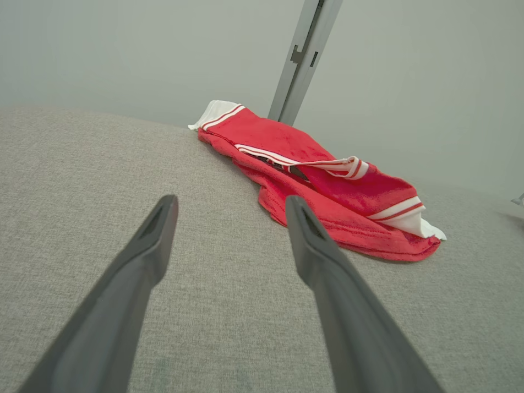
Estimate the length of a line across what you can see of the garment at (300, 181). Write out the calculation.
Actual size ≈ 31.9 cm
Edge pixels: (199, 134), (438, 246)
Apparent size = √((438 - 199)² + (246 - 134)²) = 264 px
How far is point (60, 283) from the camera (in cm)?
17.9
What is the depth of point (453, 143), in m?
0.803
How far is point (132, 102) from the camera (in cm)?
67.9
